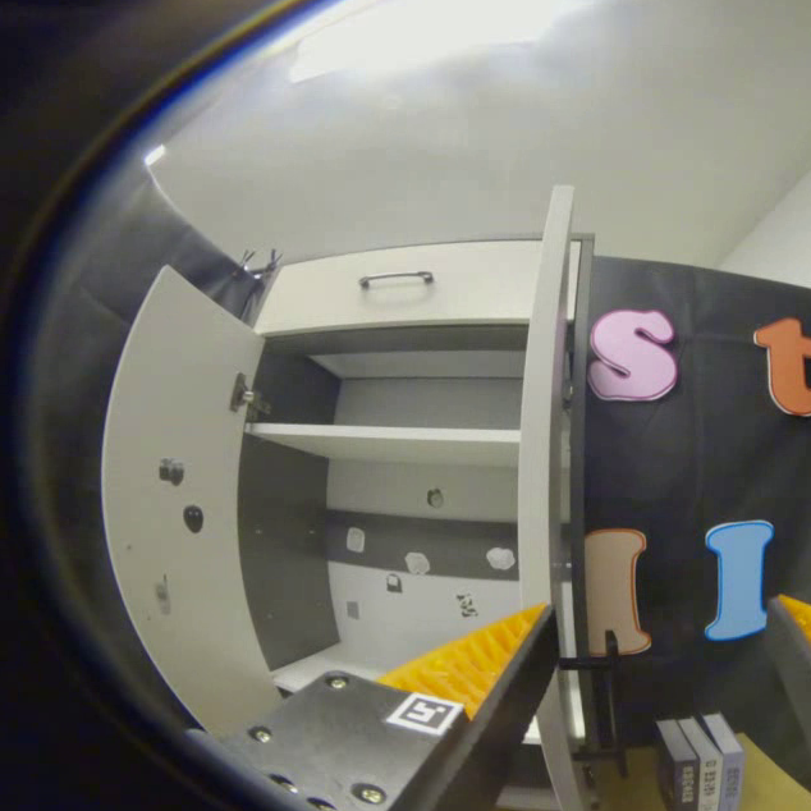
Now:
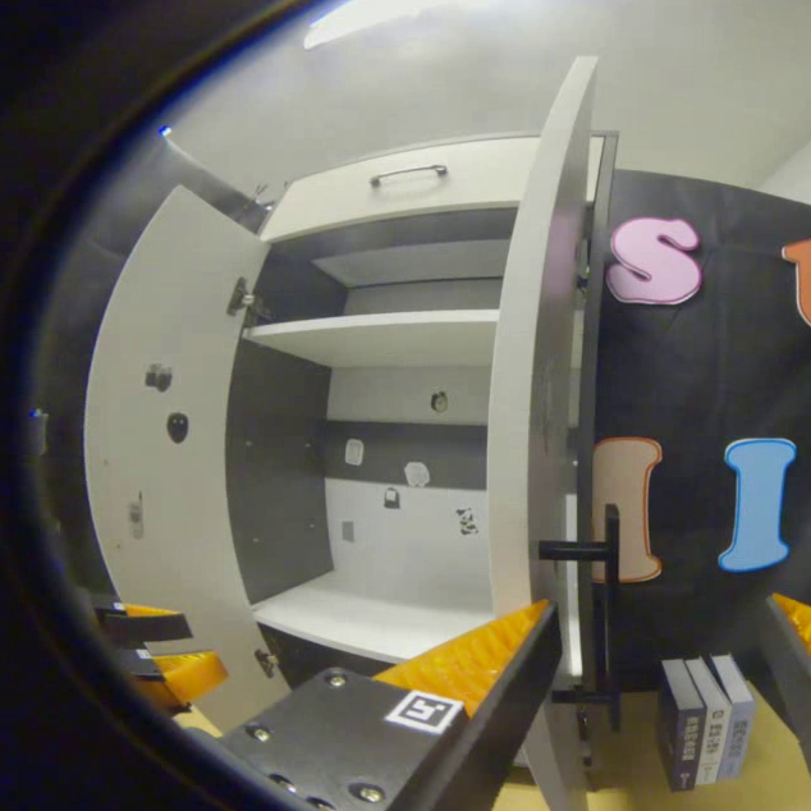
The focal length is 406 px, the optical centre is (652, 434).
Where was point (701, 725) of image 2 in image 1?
[696, 773]
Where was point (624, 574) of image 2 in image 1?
[620, 648]
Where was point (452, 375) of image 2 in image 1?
[446, 473]
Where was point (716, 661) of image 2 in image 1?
[707, 719]
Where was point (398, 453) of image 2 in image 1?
[398, 543]
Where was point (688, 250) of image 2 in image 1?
[664, 342]
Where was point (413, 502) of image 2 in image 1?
[415, 587]
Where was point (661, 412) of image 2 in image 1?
[644, 504]
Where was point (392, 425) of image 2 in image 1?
[390, 517]
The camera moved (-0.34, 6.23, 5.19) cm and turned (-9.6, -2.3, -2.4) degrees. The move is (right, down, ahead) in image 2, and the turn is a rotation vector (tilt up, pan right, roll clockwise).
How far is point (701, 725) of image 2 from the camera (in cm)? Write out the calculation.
Match in image 1: (696, 773)
Lens distortion: too large to triangulate
Estimated depth ≈ 40.8 cm
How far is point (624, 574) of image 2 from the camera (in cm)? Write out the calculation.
Match in image 1: (620, 648)
Lens distortion: too large to triangulate
Estimated depth ≈ 72.6 cm
